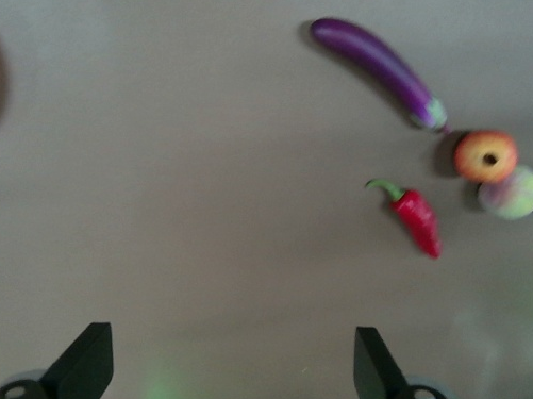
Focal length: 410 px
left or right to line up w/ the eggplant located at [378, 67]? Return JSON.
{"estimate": "right"}
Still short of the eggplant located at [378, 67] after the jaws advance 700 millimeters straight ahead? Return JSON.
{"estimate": false}
